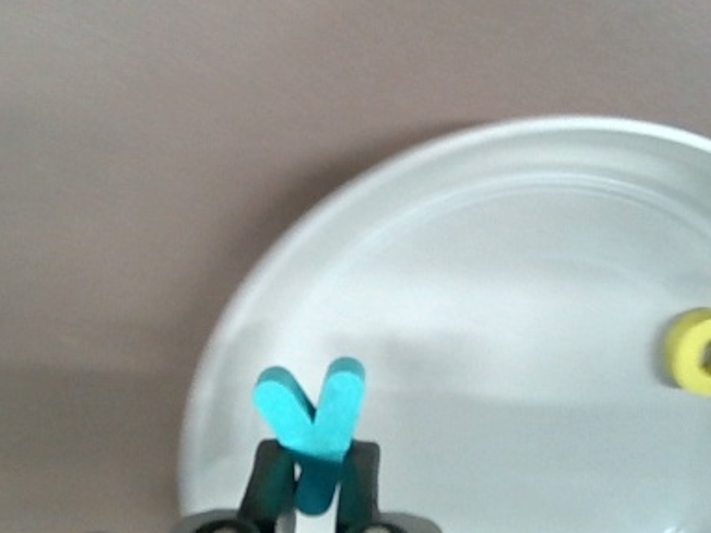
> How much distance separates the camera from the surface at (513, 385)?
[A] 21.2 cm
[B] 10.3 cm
A
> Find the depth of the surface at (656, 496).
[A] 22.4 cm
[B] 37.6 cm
A
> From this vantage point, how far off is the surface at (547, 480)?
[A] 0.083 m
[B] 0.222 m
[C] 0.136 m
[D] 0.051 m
B
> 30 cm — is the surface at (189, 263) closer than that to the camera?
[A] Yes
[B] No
A
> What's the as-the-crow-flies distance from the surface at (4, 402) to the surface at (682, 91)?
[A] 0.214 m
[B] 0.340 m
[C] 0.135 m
A
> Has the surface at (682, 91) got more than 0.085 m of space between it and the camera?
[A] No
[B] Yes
B
